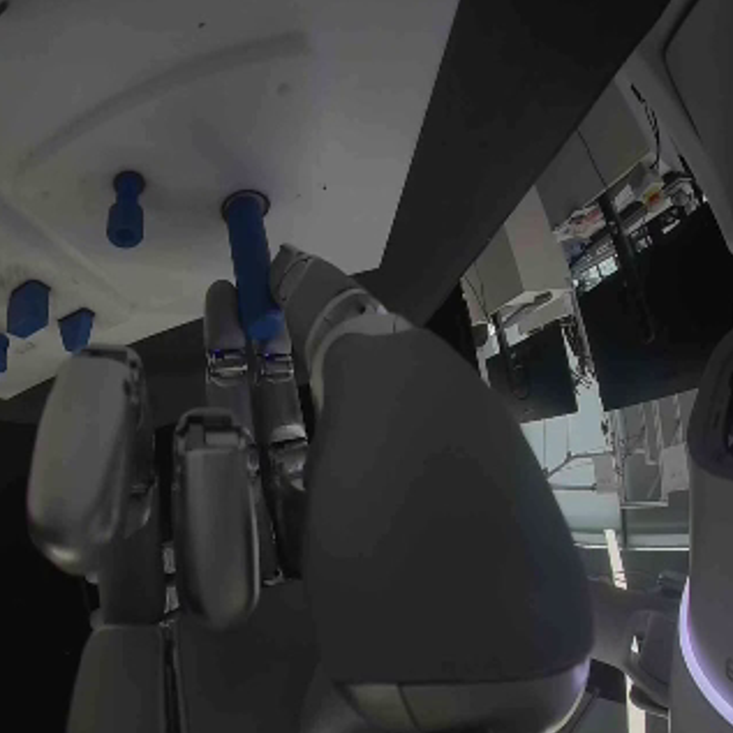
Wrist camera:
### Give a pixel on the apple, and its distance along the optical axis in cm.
I don't see any apple in this image.

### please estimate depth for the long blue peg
About 12.3 cm

